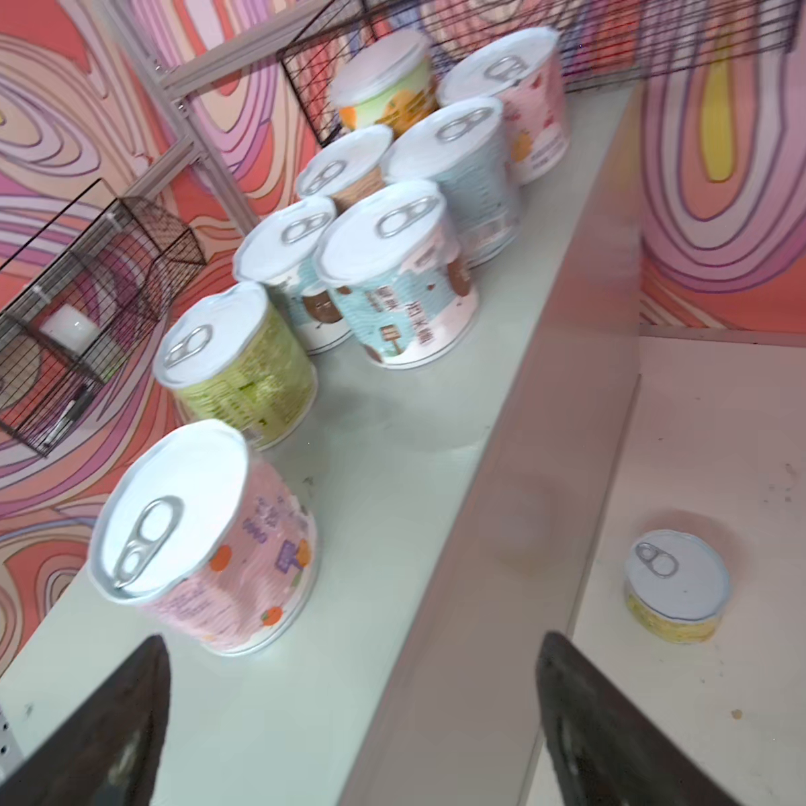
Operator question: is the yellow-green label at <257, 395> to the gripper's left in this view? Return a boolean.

true

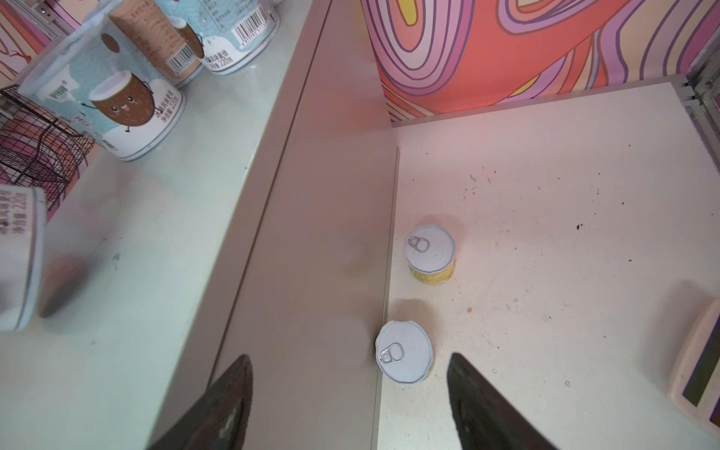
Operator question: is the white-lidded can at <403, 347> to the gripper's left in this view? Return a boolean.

false

